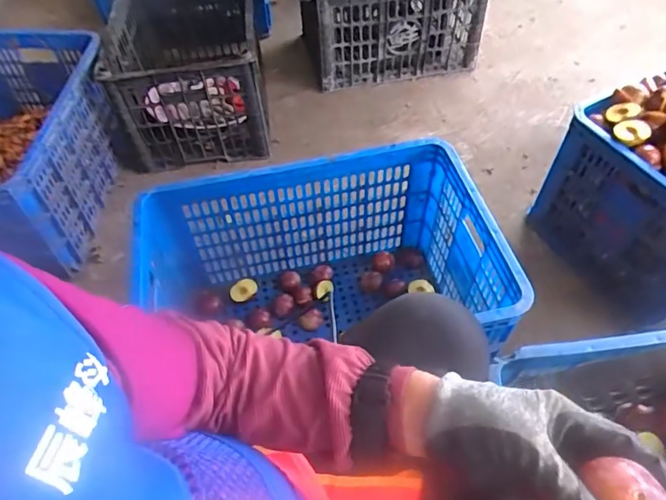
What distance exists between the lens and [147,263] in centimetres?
76.6

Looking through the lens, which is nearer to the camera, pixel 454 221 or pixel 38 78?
pixel 454 221

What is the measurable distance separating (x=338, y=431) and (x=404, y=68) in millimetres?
1299

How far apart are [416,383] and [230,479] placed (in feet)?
0.458

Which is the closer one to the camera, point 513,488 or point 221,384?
point 513,488

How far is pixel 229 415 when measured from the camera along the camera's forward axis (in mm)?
378

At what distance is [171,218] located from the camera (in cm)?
84.7

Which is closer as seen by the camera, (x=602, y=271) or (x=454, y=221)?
(x=454, y=221)

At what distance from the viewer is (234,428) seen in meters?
0.382

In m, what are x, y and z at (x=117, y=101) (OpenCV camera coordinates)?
(-0.456, -0.315, 1.049)

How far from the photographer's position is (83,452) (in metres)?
0.202

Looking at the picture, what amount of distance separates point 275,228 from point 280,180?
0.130 meters

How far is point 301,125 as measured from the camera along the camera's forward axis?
1421mm

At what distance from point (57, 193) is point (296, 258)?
48.0 centimetres

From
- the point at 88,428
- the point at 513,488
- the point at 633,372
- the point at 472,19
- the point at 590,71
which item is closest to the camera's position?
the point at 88,428

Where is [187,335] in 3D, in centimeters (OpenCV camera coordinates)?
(-10.6, 6.2, 36.2)

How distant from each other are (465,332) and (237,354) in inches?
10.33

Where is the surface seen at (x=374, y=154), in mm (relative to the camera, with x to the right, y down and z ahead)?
(72, -165, 855)

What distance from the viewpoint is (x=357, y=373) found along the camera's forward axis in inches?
14.53

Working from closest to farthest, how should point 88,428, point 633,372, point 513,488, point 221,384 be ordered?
point 88,428 < point 513,488 < point 221,384 < point 633,372

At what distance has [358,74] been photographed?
1450 mm

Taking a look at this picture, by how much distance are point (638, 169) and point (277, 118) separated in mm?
933

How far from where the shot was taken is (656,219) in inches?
36.04
